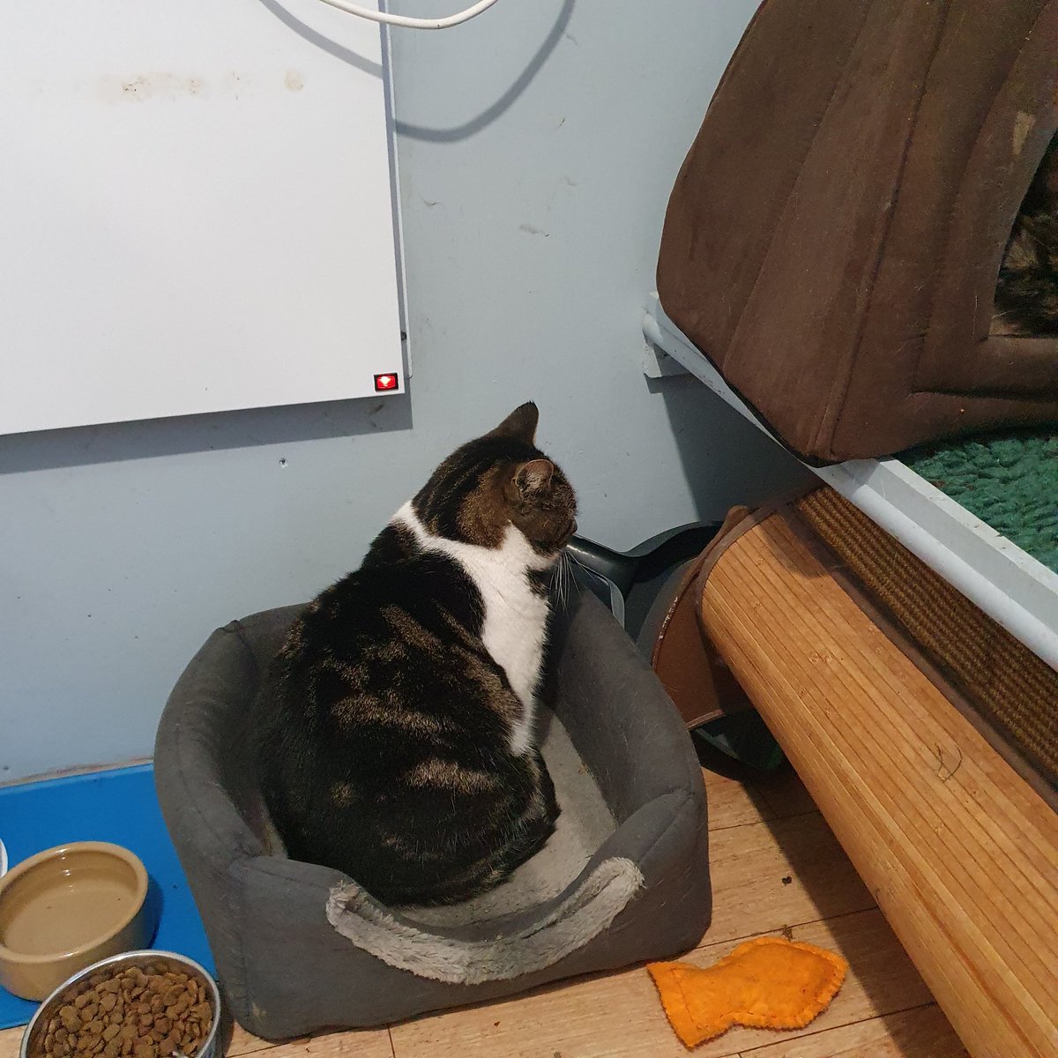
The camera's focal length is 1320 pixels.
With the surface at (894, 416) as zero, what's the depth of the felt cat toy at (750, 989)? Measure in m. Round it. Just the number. 0.13
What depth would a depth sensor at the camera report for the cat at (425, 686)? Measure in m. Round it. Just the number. 0.96
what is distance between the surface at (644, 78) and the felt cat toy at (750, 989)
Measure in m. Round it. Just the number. 0.71
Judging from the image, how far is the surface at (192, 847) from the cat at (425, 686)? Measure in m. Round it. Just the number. 0.20
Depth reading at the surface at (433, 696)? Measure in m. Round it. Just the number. 0.96
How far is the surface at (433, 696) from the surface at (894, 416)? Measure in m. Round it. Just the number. 0.38
